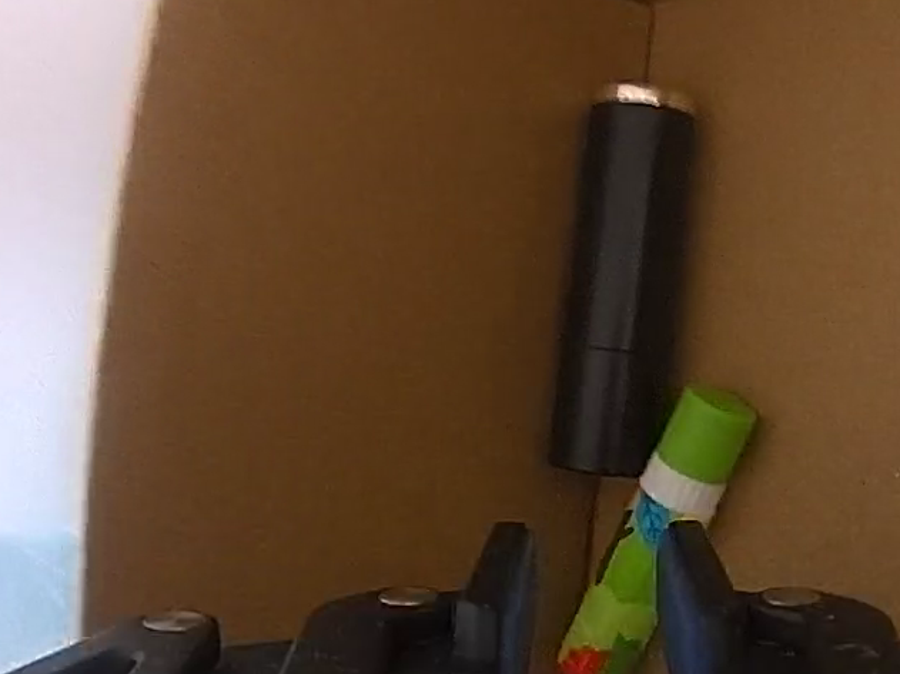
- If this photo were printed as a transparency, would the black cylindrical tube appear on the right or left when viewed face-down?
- left
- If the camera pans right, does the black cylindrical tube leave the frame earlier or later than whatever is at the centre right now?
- later
